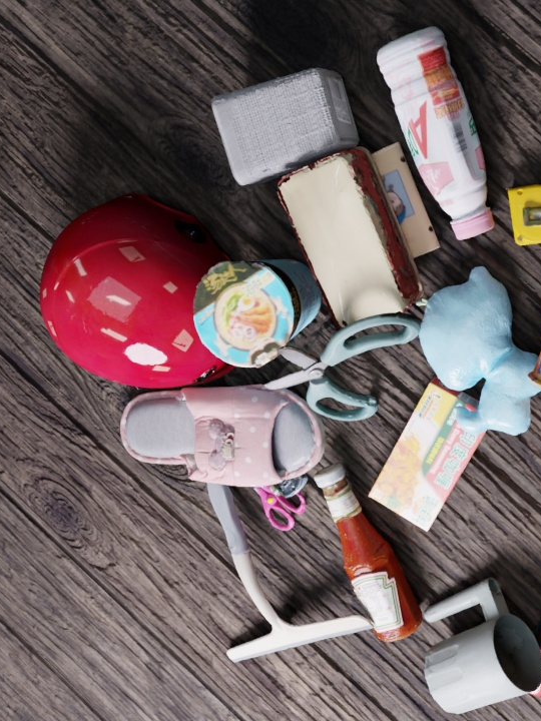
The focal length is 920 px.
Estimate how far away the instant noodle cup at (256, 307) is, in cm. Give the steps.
Edges: (193, 305), (321, 305)
Real size parallel to the image plane ≈ 13.3 cm
Size in the image = 321 - 193 = 128 px
Distance = focal length · real size / size in the image = 920 · 13.3 / 128 = 95.6 cm
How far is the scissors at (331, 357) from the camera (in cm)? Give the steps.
Edges: (264, 387), (419, 322)
Real size parallel to the image plane ≈ 17.1 cm
Size in the image = √((419 - 264)² + (387 - 322)²) = 168 px
Distance = focal length · real size / size in the image = 920 · 17.1 / 168 = 93.6 cm
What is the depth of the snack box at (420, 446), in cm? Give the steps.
Edges: (465, 392), (397, 515)
Real size parallel to the image plane ≈ 15.1 cm
Size in the image = √((465 - 397)² + (515 - 392)²) = 141 px
Distance = focal length · real size / size in the image = 920 · 15.1 / 141 = 98.5 cm
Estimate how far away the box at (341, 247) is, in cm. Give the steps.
Edges: (321, 158), (391, 314)
Real size parallel to the image plane ≈ 16.9 cm
Size in the image = √((391 - 321)² + (314 - 158)²) = 171 px
Distance = focal length · real size / size in the image = 920 · 16.9 / 171 = 90.9 cm
